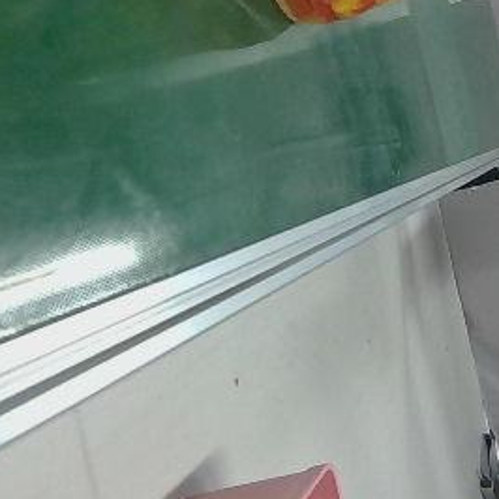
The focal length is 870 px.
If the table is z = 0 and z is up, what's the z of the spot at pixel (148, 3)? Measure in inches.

0.0

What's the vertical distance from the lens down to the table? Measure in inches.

4.5

